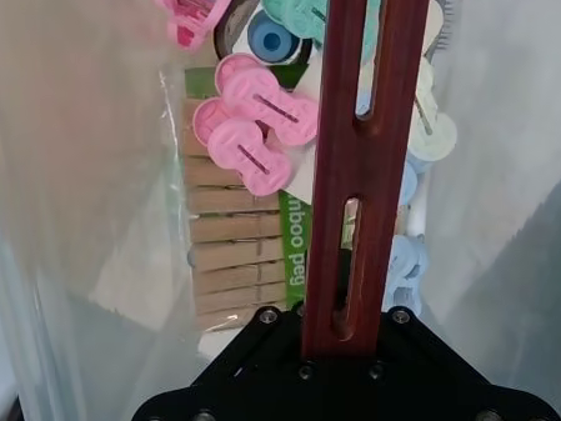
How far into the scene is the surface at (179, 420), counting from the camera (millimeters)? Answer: 113 millimeters
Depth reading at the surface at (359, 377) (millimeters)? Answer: 121 millimeters
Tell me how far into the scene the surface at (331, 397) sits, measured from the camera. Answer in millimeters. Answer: 116 millimeters
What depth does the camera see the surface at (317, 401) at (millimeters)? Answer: 115 millimeters
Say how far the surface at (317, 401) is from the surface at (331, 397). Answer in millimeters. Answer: 3 millimeters
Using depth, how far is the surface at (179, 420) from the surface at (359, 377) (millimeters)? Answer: 44 millimeters
